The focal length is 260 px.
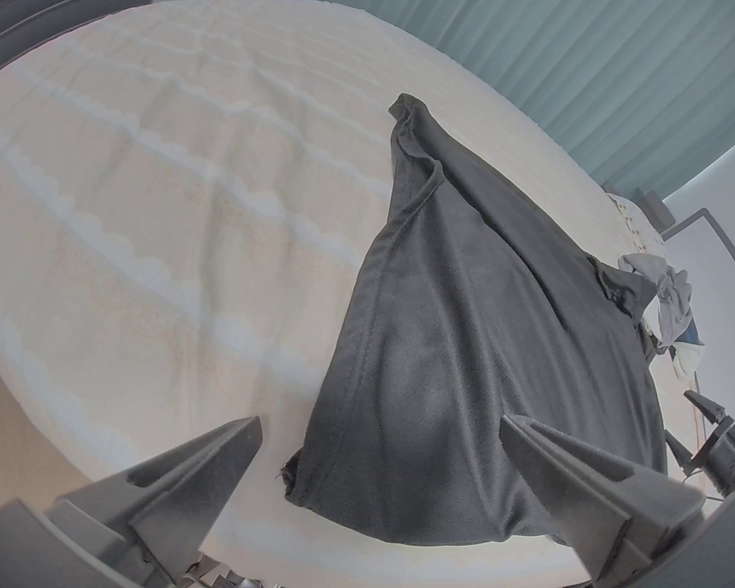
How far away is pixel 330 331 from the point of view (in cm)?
13.0

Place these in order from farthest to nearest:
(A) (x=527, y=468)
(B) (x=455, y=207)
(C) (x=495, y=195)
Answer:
(C) (x=495, y=195) → (B) (x=455, y=207) → (A) (x=527, y=468)

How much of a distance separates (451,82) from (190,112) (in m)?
0.634

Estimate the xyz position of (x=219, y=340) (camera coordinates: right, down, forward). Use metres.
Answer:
(-0.067, 0.021, 0.107)

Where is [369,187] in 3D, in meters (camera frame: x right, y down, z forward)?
(0.001, -0.081, 0.189)

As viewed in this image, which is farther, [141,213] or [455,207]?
[455,207]

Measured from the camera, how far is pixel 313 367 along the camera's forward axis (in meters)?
0.119

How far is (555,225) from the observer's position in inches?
12.76

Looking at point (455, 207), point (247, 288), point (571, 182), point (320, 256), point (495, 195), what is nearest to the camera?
point (247, 288)

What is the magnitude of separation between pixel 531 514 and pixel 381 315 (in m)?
0.165

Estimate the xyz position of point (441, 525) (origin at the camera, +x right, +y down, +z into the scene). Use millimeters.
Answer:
(36, 115, 100)

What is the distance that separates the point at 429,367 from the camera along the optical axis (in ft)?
0.454

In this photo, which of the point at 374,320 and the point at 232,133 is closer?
the point at 374,320

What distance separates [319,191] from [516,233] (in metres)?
0.205

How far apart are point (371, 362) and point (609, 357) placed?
0.320 metres

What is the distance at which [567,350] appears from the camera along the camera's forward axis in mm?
204

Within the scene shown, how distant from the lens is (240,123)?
172 mm

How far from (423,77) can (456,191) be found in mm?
388

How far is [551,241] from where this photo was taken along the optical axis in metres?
0.287

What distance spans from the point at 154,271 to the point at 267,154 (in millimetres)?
113

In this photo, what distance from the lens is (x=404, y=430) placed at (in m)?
0.117

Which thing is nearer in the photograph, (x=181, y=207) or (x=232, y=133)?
(x=181, y=207)

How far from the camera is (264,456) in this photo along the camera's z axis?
94mm
